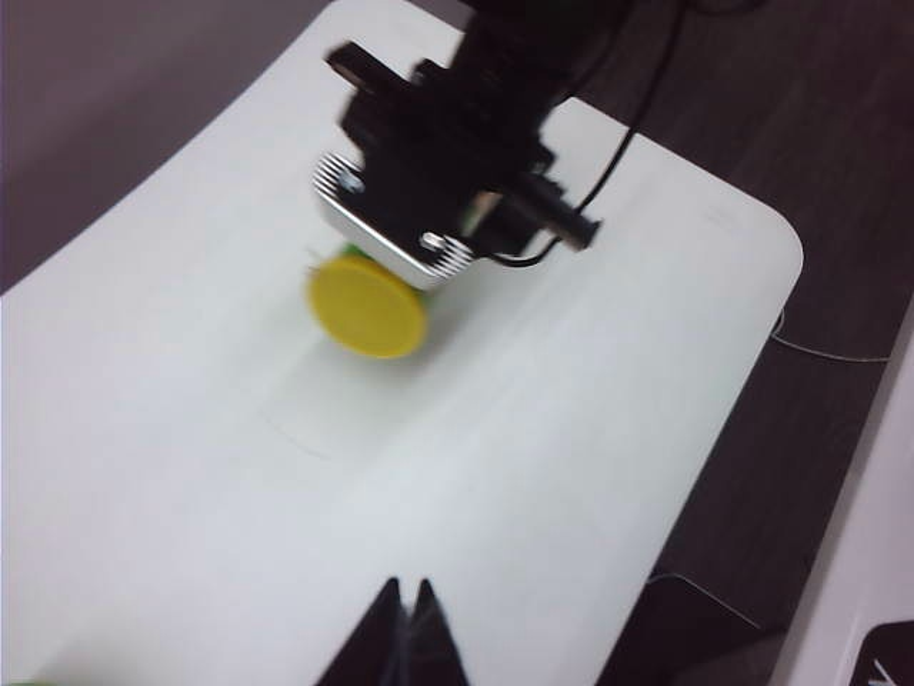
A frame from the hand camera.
### Looking at the gripper, is the yellow lid at column 369, row 306 off to its left or its right?
Left

### Would moving the gripper 10 centimetres in its pointing direction leave it still before the yellow lid at column 369, row 306? True or false?
True

